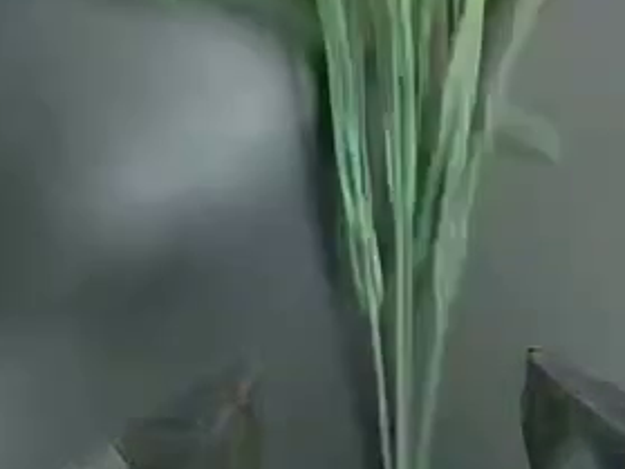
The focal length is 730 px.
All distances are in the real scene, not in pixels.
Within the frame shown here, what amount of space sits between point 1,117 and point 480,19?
13.5 centimetres

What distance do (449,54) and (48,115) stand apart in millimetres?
112

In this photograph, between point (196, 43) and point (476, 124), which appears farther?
point (476, 124)

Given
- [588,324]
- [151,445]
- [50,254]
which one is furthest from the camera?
[588,324]

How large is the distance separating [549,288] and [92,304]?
147 millimetres

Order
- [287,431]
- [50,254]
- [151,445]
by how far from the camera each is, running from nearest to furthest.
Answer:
[151,445] < [50,254] < [287,431]

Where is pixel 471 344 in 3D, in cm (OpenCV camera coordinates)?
(5.2, 3.6, 23.4)

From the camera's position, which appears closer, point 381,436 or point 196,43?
point 196,43

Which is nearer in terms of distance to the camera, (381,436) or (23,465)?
(23,465)

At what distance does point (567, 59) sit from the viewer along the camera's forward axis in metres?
0.235

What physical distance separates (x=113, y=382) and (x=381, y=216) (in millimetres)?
89

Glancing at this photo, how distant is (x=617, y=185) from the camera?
24.7cm

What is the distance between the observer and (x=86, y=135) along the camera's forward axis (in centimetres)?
18.9

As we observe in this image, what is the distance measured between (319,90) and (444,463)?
4.98 inches

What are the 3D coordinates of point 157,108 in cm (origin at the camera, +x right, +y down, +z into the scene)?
(-4.1, -3.3, 19.4)

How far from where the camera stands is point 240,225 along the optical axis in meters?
0.205

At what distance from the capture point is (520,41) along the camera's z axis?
22.8cm

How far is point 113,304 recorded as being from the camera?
0.641 ft

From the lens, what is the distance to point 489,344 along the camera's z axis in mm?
237

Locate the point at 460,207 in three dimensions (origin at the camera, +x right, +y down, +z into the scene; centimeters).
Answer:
(4.6, -0.8, 22.4)

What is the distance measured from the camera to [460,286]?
9.08 inches

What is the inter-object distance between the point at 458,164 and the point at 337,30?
0.177 ft

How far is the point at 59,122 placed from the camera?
186 millimetres
